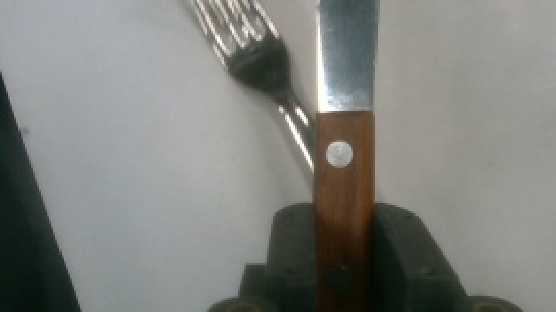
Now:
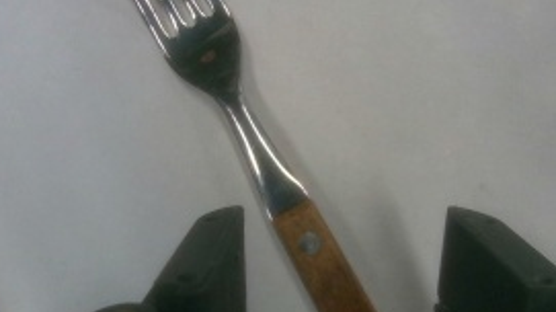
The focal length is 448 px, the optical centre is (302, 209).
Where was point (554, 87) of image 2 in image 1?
[540, 86]
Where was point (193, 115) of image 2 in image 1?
[250, 115]
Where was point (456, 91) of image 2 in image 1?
[463, 91]
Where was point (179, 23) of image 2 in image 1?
[237, 44]
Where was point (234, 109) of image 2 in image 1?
[285, 109]
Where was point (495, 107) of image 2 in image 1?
[495, 103]
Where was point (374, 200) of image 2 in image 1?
[403, 178]
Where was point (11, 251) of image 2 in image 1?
[89, 233]
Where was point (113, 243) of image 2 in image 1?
[182, 222]
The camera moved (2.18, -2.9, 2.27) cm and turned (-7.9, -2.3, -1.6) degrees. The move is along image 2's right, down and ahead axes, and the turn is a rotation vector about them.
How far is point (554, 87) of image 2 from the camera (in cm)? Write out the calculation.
Match in image 1: (540, 86)
Lens distortion: small
With the camera's turn undone = (540, 86) rotated by (7.9, 2.3, 1.6) degrees = (581, 20)
Shift in y = 20 - 87 = -67 px
Pixels from centre = 20 - 209 = -189 px
Depth = (focal length * move down - pixels from centre * move ahead) / shift = (448 * (-2.9) - (-189) * 2.27) / (-67) = (-1299.2 - (-429.03)) / (-67) = -870.17 / (-67) = 13.0 cm
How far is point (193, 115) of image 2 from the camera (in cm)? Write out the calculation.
Match in image 1: (250, 115)
Lens distortion: small
With the camera's turn undone = (250, 115) rotated by (7.9, 2.3, 1.6) degrees = (270, 47)
Shift in x = 270 - 193 = 77 px
Pixels from centre = 270 - 302 = -32 px
Depth = (focal length * move right - pixels from centre * move ahead) / shift = (448 * 2.18 - (-32) * 2.27) / 77 = (976.64 - (-72.64)) / 77 = 1049.28 / 77 = 13.6 cm
